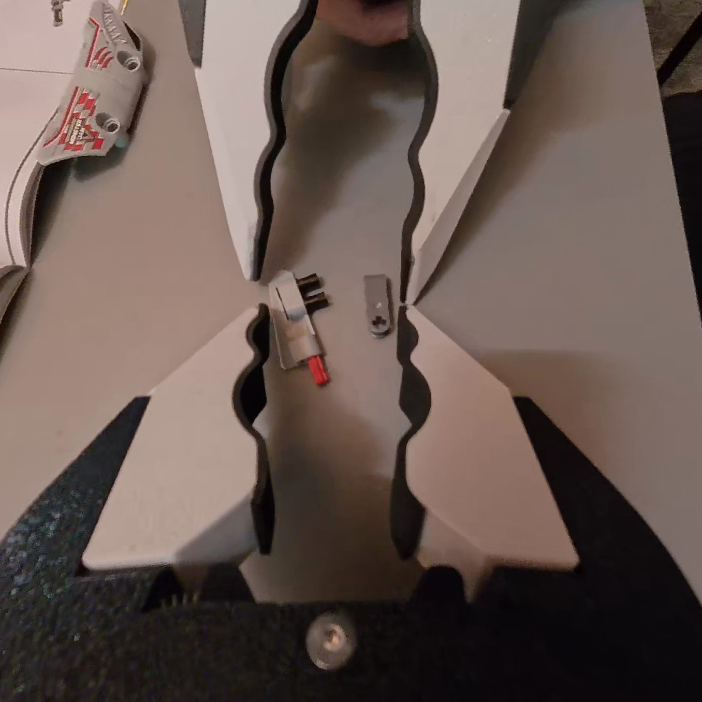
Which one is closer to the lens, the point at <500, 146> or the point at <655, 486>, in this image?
the point at <655, 486>
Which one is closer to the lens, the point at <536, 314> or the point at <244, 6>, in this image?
the point at <244, 6>
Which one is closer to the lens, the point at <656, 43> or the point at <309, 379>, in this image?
the point at <309, 379>
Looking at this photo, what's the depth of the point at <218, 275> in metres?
0.162 m
